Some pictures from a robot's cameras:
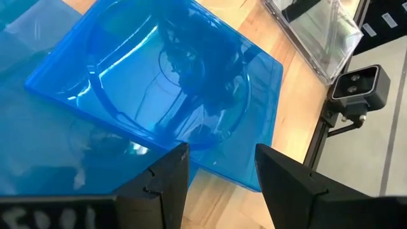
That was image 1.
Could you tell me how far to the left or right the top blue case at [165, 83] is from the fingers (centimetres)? Estimate: 4.1 cm to the left.
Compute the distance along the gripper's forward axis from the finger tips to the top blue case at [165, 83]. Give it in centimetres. Around 5.8 cm to go.
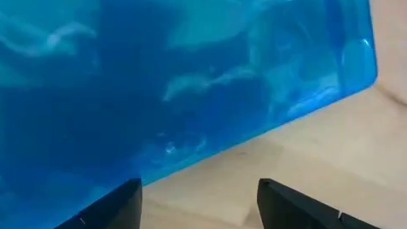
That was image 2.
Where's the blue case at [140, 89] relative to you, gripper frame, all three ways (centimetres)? 2.6 cm to the left, 4.0 cm up and 1.0 cm forward, gripper frame.
